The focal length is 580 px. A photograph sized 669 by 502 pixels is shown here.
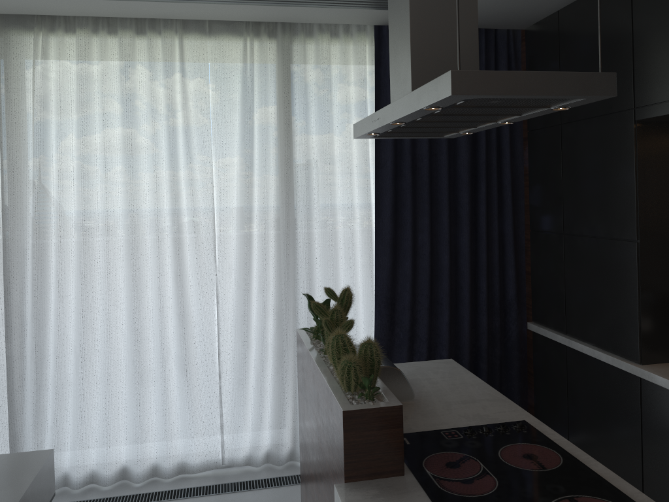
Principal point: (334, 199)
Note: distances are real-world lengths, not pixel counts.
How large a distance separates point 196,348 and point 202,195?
2.84 ft

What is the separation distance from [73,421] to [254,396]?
38.6 inches

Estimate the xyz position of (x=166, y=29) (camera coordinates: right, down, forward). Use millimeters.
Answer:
(-930, -942, 3191)

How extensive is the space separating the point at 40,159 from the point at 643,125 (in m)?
2.99

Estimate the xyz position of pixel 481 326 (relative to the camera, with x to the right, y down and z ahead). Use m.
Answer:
(0.89, 0.77, 3.50)

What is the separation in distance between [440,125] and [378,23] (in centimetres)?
152

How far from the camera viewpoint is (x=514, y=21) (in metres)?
3.38

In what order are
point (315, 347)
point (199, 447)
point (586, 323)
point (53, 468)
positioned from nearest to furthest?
point (315, 347), point (53, 468), point (586, 323), point (199, 447)

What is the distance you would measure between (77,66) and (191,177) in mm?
840

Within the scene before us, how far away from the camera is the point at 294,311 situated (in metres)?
3.38

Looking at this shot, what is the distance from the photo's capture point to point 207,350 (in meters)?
3.27

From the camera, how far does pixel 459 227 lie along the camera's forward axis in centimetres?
350

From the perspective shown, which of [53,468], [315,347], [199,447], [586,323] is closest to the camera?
[315,347]

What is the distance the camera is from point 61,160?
10.2 ft

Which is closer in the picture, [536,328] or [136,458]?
[136,458]

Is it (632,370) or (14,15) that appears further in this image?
(14,15)

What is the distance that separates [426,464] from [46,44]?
2799mm

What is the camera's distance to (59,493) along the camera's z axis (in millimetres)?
3110

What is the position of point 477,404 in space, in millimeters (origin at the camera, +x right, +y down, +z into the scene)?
(541, 778, 2186)

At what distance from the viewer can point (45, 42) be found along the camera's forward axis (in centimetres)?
308

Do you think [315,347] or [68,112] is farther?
[68,112]

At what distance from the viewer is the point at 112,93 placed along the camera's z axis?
320 centimetres

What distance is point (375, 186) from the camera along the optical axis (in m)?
3.39
